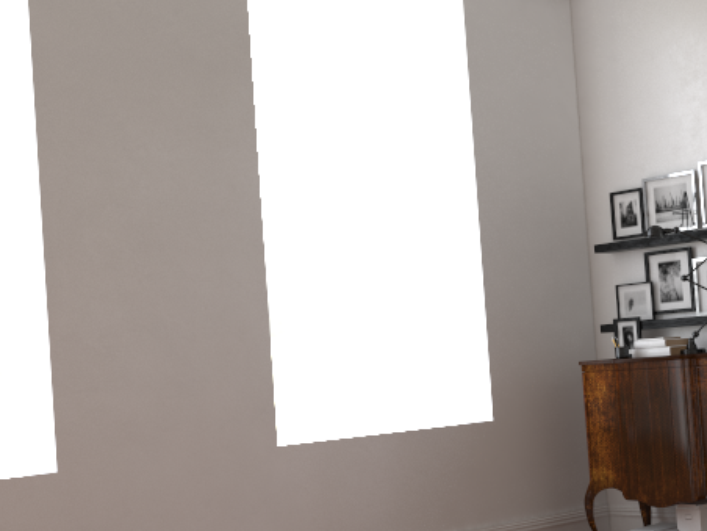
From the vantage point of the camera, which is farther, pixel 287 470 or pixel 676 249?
pixel 676 249

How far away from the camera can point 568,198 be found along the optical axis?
9.17 m

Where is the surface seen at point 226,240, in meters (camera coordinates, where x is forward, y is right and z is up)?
(7.43, -0.67, 0.13)

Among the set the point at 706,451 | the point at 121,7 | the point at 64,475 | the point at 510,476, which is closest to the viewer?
the point at 64,475

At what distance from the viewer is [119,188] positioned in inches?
278

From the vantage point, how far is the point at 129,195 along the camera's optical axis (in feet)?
23.3

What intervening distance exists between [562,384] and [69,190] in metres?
3.61

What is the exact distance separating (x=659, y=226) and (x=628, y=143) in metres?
0.88

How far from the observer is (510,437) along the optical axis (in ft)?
28.3

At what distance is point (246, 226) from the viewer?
752cm

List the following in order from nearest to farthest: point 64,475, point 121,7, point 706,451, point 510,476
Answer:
point 64,475, point 121,7, point 706,451, point 510,476

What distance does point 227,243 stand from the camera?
7435mm

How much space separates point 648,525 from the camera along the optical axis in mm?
8677

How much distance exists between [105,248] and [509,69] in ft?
10.4

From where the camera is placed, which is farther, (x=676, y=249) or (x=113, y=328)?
(x=676, y=249)

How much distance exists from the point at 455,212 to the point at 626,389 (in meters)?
1.59

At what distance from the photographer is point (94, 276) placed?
693 cm

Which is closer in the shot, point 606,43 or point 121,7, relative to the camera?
point 121,7

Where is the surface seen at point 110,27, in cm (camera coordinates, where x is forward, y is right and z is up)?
(713, -121, 119)

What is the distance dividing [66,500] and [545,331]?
3.47 metres

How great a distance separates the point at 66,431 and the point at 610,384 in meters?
3.29

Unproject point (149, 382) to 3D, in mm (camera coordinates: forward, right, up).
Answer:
(7059, -1016, -590)

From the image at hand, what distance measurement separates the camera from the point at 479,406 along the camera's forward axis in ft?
28.3
